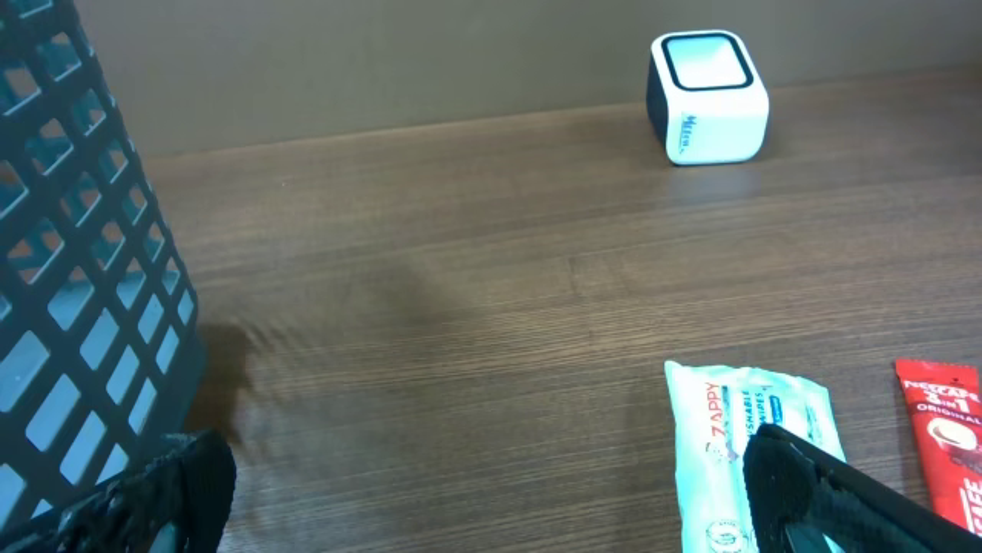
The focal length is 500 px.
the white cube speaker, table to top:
9 centimeters
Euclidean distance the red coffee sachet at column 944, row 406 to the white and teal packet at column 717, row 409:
12 centimeters
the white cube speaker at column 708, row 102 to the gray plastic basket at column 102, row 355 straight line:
46 centimeters
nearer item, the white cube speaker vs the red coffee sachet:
the red coffee sachet
